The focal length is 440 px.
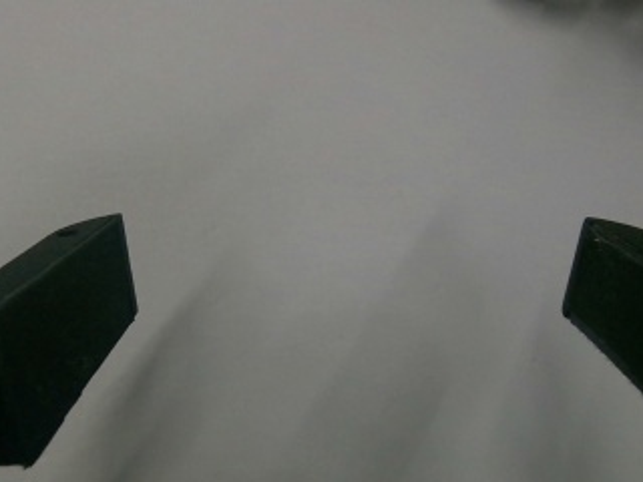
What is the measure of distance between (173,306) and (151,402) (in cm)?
2.5

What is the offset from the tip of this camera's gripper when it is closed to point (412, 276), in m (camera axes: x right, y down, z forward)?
(0.018, 0.009, 0.020)

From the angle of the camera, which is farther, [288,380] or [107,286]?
[288,380]

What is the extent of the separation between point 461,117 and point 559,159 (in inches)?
1.52

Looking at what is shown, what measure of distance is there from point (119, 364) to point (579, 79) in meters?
0.20

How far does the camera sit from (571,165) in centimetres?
15.8

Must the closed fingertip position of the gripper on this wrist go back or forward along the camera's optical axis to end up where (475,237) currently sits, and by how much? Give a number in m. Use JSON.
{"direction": "forward", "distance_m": 0.028}

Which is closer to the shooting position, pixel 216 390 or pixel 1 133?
pixel 216 390

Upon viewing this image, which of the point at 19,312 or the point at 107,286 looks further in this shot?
the point at 107,286

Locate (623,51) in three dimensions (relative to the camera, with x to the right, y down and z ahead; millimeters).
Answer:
(133, -84, 190)

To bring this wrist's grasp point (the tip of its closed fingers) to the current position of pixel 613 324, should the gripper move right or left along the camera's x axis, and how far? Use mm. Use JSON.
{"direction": "right", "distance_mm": 42}

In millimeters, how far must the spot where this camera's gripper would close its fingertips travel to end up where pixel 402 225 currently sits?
33

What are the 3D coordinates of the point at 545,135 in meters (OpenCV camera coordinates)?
(0.084, -0.040, 0.163)

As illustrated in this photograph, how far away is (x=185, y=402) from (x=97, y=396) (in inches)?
0.86

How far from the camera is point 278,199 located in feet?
0.46

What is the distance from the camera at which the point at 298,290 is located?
0.13 meters

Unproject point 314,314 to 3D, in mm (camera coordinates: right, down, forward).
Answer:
(-2, 21, 123)

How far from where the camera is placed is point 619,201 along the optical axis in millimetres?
152

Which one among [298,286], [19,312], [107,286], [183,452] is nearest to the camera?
[19,312]

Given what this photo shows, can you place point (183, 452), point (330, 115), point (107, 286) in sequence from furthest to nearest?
point (330, 115), point (183, 452), point (107, 286)

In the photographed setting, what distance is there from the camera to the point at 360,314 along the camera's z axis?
4.91 inches

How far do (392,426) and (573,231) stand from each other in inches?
3.52

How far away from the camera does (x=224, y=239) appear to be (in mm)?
131

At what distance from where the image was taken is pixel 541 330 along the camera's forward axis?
0.416 feet

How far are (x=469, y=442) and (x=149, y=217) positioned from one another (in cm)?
10.9

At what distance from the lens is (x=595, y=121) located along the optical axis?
16.9 centimetres

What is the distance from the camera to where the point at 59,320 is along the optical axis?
69mm
